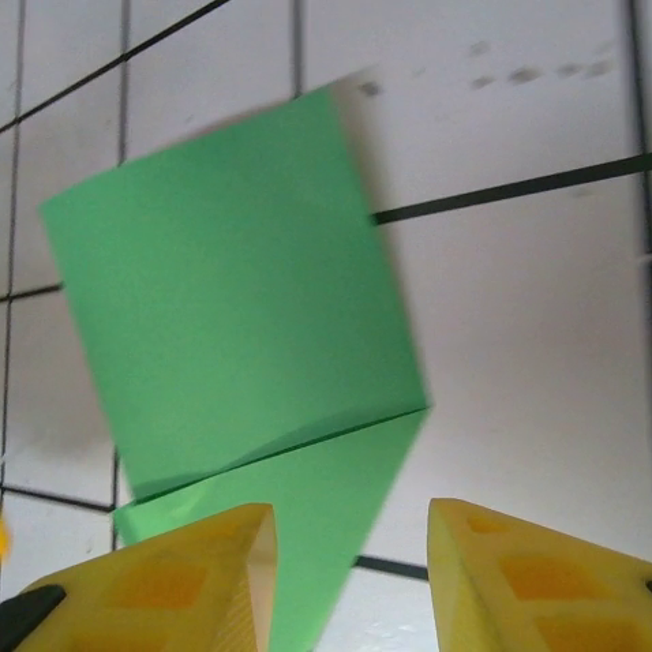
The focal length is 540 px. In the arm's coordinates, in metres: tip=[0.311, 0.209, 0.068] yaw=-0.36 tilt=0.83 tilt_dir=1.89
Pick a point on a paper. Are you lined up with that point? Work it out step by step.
Paper: pixel (231, 299)
Where the gripper would land, going straight down: (473, 489)
Gap right in the picture ≈ -0.073 m
Gap up in the picture ≈ 0.057 m
Picture right, in the arm's axes = (cos(yaw), sin(yaw)) = (cos(-0.36), sin(-0.36)) = (0.936, -0.352)
Picture up, in the arm's axes = (-sin(yaw), cos(yaw)) = (0.352, 0.936)
Move = gap right × picture right + gap up × picture up = -0.073 × (0.936, -0.352) + 0.057 × (0.352, 0.936) = (-0.048, 0.079) m
New position = tip + move = (0.311, 0.209) + (-0.048, 0.079) = (0.263, 0.288) m
Length of the move = √((-0.048)² + 0.079²) = 0.092 m
Lined up (within 0.02 m)? 0.092 ≥ 0.02, so no
